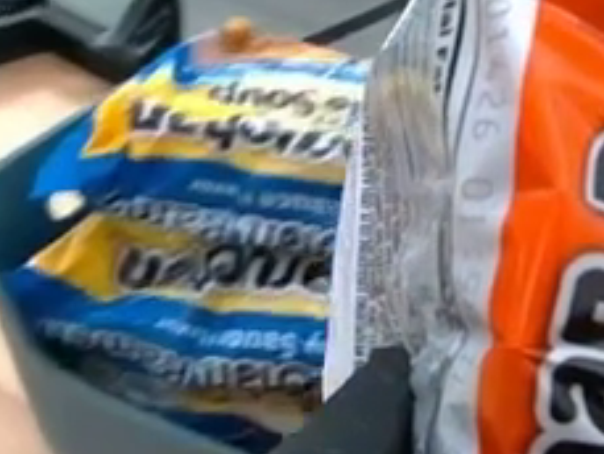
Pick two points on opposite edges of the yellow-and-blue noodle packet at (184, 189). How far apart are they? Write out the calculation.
Actual size: about 10.1 cm
Edges: (154, 412), (206, 38)
Size in the image = sqrt((206 - 154)^2 + (412 - 38)^2) = 378 px
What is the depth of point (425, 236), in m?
0.086
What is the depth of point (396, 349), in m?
0.103
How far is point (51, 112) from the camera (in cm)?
38.2
